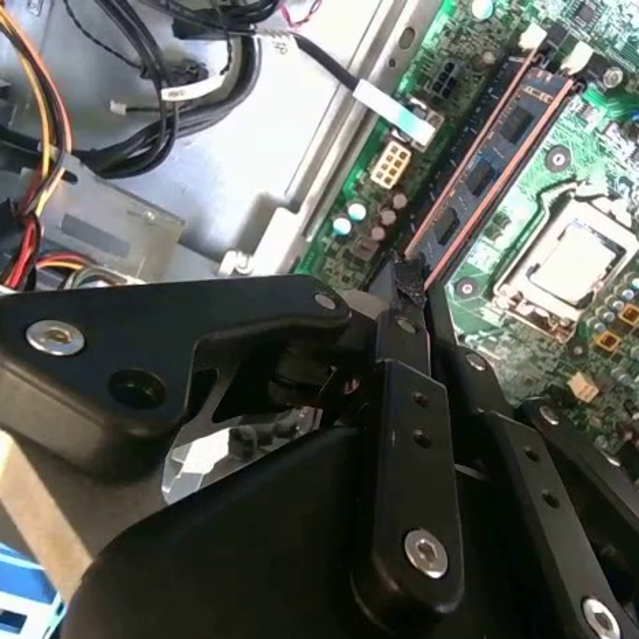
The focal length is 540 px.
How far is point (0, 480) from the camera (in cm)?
6.9
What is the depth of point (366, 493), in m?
0.073
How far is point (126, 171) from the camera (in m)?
0.233
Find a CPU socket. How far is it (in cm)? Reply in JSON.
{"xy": [584, 245], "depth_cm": 26.5}
